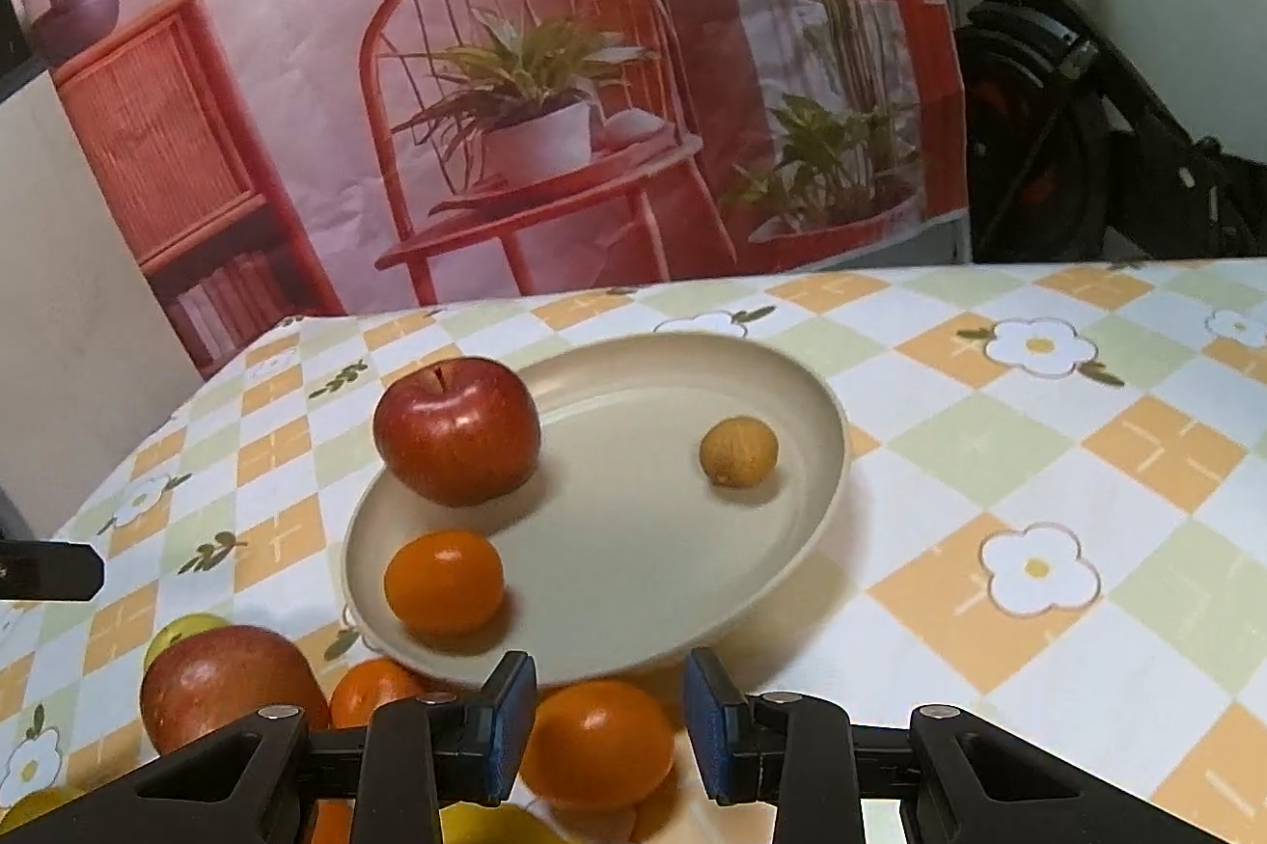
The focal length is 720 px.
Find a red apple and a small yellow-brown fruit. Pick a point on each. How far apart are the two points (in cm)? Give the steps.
Red apple: pixel (456, 429), depth ≈ 27.3 cm
Small yellow-brown fruit: pixel (740, 447), depth ≈ 25.8 cm
Offset across the image ≈ 10.6 cm
Depth offset = 27.3 − 25.8 = 1.5 cm
Total distance = √(offset across the image² + depth offset²) = √(10.6² + 1.5²) = 10.7 cm
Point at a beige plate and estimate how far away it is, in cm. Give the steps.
Location: (628, 560)
Edge pixels: (343, 585), (848, 436)
Span in pixels = √((848 − 343)² + (585 − 436)²) = 527 px
Real span ≈ 19.2 cm
Distance = focal length × real span ÷ span in pixels = 720 × 19.2 ÷ 527 = 26.2 cm
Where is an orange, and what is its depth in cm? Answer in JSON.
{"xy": [601, 743], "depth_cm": 17.2}
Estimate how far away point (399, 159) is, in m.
0.793
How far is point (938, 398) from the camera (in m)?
0.284
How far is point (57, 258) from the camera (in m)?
0.899
